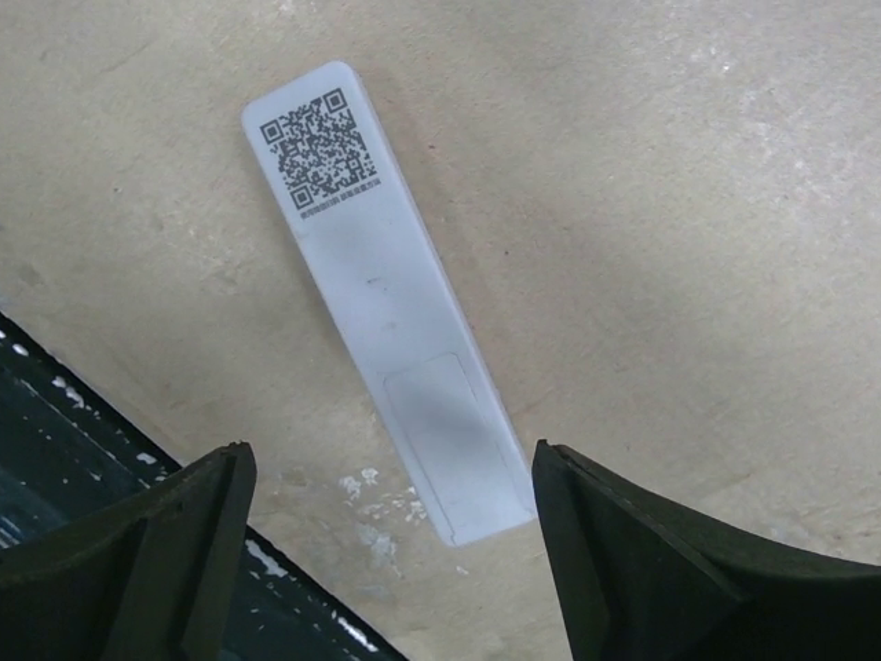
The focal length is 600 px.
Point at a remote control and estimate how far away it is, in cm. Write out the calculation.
Position in the image: (383, 331)
Opposite edges: (290, 81), (500, 532)
Span in pixels = √((500 − 290)² + (532 − 81)²) = 497 px
Actual span ≈ 14.8 cm
Depth = focal length × actual span / span in pixels = 600 × 14.8 / 497 = 17.9 cm
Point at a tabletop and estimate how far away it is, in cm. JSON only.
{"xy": [742, 208], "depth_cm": 18.1}
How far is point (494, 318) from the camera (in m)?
0.195
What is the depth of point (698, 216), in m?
0.183
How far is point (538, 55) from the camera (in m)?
0.176
